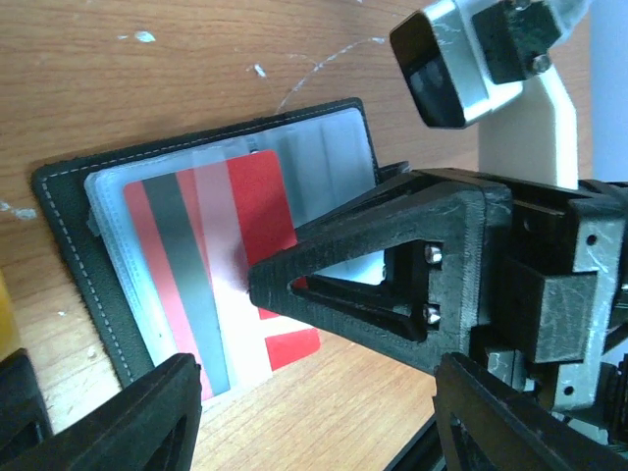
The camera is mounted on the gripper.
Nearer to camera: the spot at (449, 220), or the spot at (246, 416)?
Of the spot at (246, 416) and the spot at (449, 220), the one nearer the lens is the spot at (449, 220).

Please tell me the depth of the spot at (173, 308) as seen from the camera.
The z-distance from the camera to the spot at (173, 308) is 13.7 centimetres.

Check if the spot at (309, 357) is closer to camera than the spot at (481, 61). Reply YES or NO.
NO

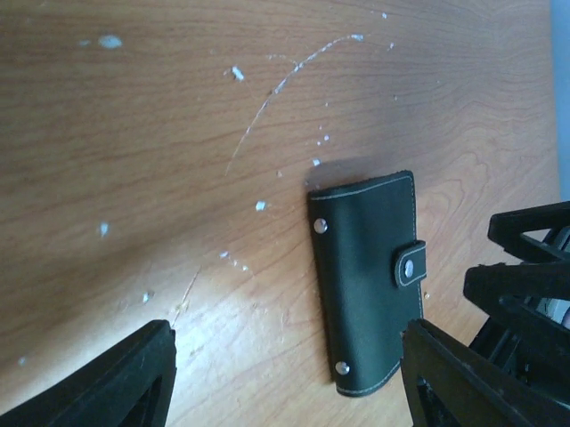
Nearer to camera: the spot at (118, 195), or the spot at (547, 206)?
Of the spot at (547, 206) and the spot at (118, 195), the one nearer the lens is the spot at (118, 195).

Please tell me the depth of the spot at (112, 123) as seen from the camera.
The z-distance from the camera to the spot at (112, 123) is 11.2 centimetres.

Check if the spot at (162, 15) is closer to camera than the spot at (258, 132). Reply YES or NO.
YES

